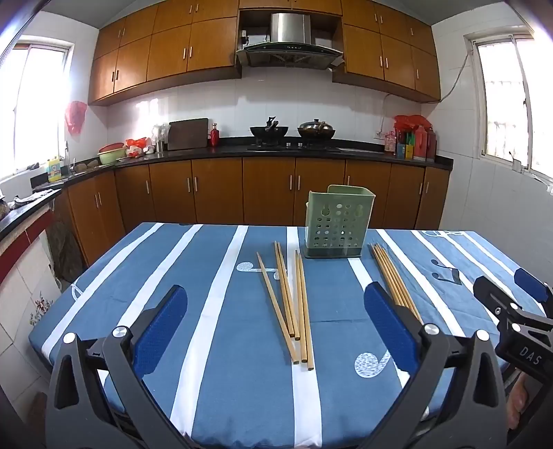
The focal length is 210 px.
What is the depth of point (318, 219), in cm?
40.3
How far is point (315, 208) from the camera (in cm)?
39.0
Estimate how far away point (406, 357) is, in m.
0.057
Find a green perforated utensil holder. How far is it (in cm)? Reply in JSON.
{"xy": [338, 214], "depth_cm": 39.6}
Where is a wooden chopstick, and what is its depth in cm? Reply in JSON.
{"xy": [268, 283], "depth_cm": 35.5}
